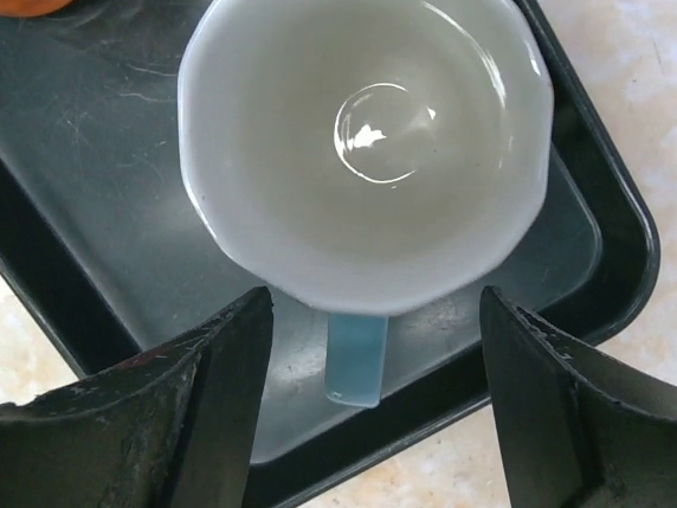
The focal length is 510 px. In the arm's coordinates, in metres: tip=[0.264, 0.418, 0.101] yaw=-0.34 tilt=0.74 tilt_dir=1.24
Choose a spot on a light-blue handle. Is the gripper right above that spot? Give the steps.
Light-blue handle: at (356, 361)
Where the gripper would land: (376, 297)
Offset right in the picture ≈ -0.004 m
Offset up in the picture ≈ -0.012 m
Picture right, in the arm's axes = (cos(yaw), sin(yaw)) = (cos(-0.34), sin(-0.34)) = (0.943, -0.333)
Picture up, in the arm's axes = (-sin(yaw), cos(yaw)) = (0.333, 0.943)
Move = offset right × picture right + offset up × picture up = -0.004 × (0.943, -0.333) + (-0.012) × (0.333, 0.943) = (-0.008, -0.010) m
Target = tip + move = (0.264, 0.418) + (-0.008, -0.010) = (0.256, 0.408) m
Length of the move = √((-0.008)² + (-0.010)²) = 0.013 m
Lined up (within 0.02 m)? 0.013 < 0.02, so yes
